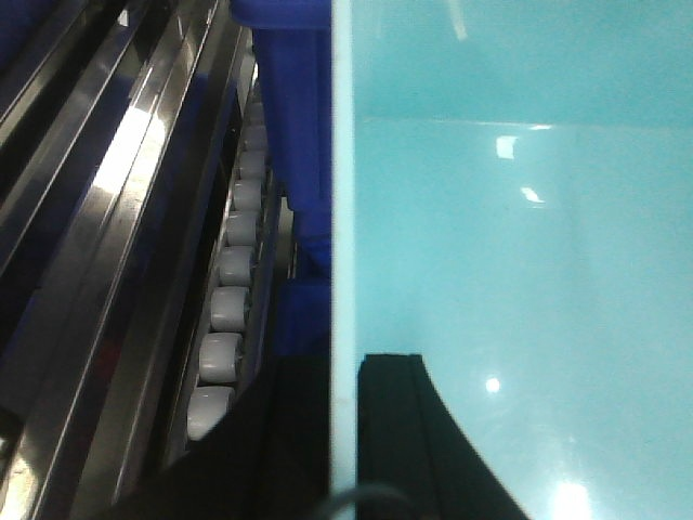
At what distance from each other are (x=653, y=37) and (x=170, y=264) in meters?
0.304

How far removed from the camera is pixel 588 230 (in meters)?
0.217

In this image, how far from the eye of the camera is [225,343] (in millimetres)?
370

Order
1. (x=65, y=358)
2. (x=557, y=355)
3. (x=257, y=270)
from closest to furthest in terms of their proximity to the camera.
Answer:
(x=557, y=355), (x=65, y=358), (x=257, y=270)

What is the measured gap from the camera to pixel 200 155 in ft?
1.440

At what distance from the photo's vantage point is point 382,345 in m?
0.207

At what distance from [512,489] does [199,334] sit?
0.250m

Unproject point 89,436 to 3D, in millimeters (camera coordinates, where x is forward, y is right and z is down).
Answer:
(327, -149, 120)

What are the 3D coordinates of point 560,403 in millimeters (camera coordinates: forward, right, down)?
(196, 82, 60)

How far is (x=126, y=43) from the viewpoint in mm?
514

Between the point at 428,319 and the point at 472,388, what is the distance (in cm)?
3.0

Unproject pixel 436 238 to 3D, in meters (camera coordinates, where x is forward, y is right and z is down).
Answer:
(0.218, 0.042, 0.001)

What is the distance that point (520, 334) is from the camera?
203 mm

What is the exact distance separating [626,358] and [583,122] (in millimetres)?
99

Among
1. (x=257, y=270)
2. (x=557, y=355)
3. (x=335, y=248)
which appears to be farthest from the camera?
(x=257, y=270)

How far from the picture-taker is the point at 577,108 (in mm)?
227

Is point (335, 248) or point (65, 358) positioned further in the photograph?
point (65, 358)

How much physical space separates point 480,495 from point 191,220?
0.351 m

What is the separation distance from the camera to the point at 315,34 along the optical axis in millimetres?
265

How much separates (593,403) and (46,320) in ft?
0.999

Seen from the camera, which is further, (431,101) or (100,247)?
(100,247)

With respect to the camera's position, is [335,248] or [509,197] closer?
[335,248]

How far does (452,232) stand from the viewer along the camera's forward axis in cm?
21.8
